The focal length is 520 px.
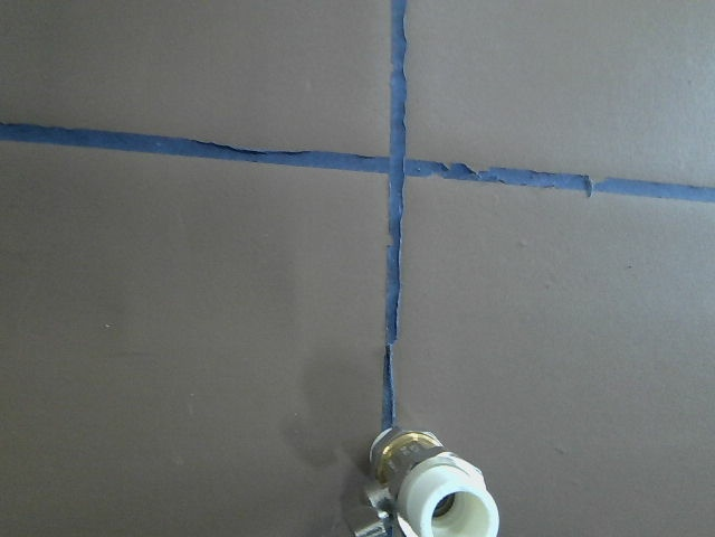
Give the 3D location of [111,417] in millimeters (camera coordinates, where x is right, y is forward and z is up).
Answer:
(-130, 273, -77)

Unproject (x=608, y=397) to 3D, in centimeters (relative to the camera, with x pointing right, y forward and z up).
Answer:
(15.6, 32.4, -7.9)

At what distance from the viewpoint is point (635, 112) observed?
0.343m

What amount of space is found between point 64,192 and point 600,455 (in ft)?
1.138

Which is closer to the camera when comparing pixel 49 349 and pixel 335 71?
pixel 49 349

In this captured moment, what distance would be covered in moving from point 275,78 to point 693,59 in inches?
11.20

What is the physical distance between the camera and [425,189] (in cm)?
31.3

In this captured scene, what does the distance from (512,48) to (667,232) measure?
157 mm

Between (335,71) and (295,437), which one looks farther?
(335,71)

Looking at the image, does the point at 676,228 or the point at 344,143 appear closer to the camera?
the point at 344,143

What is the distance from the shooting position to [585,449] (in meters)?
0.319

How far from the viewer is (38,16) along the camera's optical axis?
0.924 feet

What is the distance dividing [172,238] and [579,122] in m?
0.261

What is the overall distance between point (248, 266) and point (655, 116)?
0.283 m

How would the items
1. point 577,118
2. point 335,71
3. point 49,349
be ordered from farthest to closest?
1. point 577,118
2. point 335,71
3. point 49,349

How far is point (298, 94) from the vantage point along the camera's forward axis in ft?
0.997

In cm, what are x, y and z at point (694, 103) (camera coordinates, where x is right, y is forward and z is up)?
(22.8, 35.1, 11.4)

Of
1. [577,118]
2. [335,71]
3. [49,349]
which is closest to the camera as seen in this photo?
[49,349]

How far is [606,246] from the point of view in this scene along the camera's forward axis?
33.2 cm

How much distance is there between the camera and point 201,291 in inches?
11.28

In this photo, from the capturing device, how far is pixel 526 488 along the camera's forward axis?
1.018 ft

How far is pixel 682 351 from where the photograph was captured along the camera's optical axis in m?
0.336

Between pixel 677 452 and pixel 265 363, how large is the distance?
26.6cm
